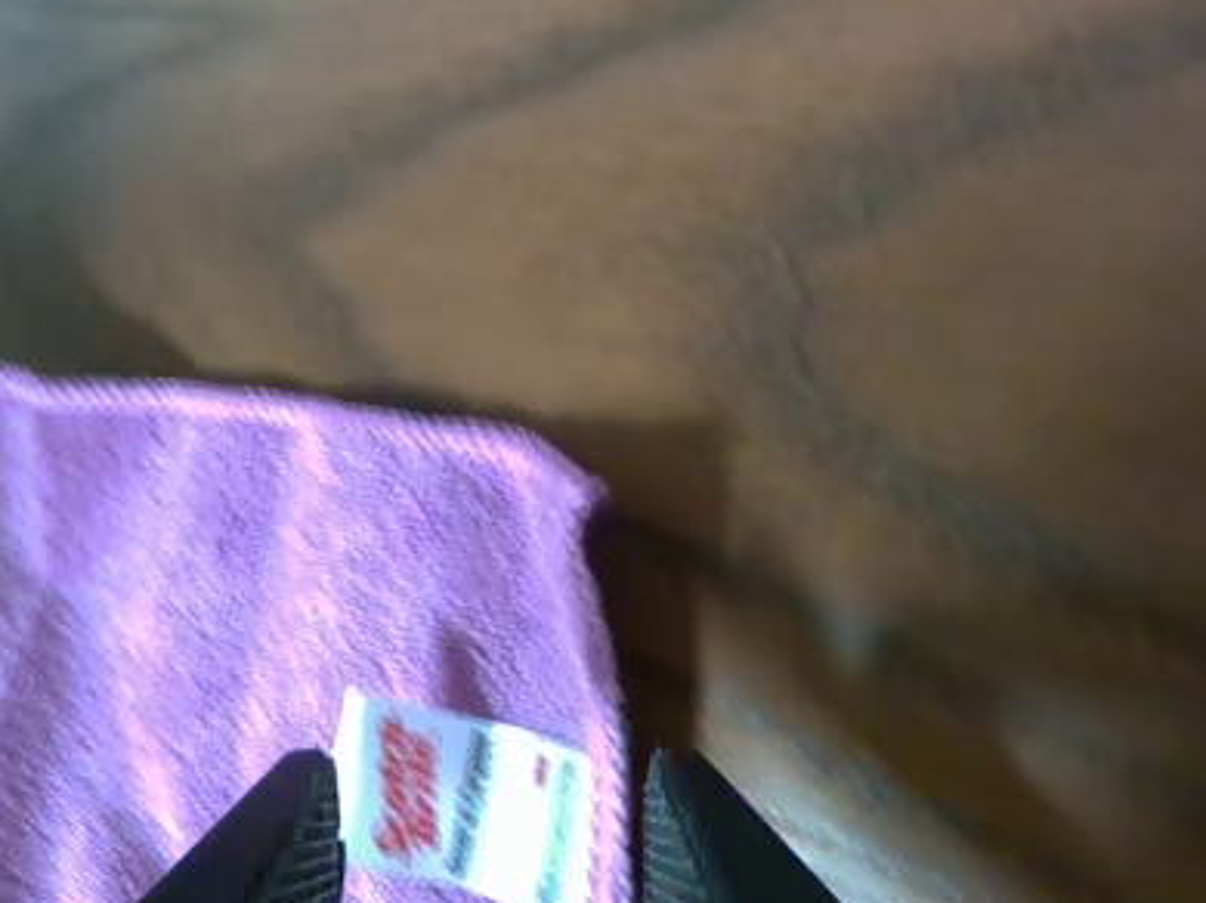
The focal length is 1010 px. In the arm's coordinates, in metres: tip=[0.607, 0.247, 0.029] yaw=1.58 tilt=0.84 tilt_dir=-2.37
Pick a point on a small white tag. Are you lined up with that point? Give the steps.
Small white tag: at (468, 793)
Spot straight below the gripper: (640, 784)
Gap right in the picture ≈ -0.026 m
Gap up in the picture ≈ -0.003 m
Picture right, in the arm's axes = (cos(yaw), sin(yaw)) = (cos(1.58), sin(1.58)) = (-0.009, 1.000)
Picture up, in the arm's axes = (-sin(yaw), cos(yaw)) = (-1.000, -0.009)
Move = gap right × picture right + gap up × picture up = -0.026 × (-0.009, 1.000) + (-0.003) × (-1.000, -0.009) = (0.003, -0.026) m
Goal = tip + move = (0.607, 0.247) + (0.003, -0.026) = (0.610, 0.221) m
Length of the move = √(0.003² + (-0.026)²) = 0.026 m
Lined up (within 0.02 m)? 0.026 ≥ 0.02, so no
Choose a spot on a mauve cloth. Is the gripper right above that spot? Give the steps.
Mauve cloth: at (75, 589)
Spot straight below the gripper: (640, 784)
Gap right in the picture ≈ -0.121 m
Gap up in the picture ≈ 0.024 m
Picture right, in the arm's axes = (cos(yaw), sin(yaw)) = (cos(1.58), sin(1.58)) = (-0.009, 1.000)
Picture up, in the arm's axes = (-sin(yaw), cos(yaw)) = (-1.000, -0.009)
Move = gap right × picture right + gap up × picture up = -0.121 × (-0.009, 1.000) + 0.024 × (-1.000, -0.009) = (-0.023, -0.121) m
Goal = tip + move = (0.607, 0.247) + (-0.023, -0.121) = (0.584, 0.126) m
Length of the move = √((-0.023)² + (-0.121)²) = 0.123 m
Lined up (within 0.02 m)? 0.123 ≥ 0.02, so no
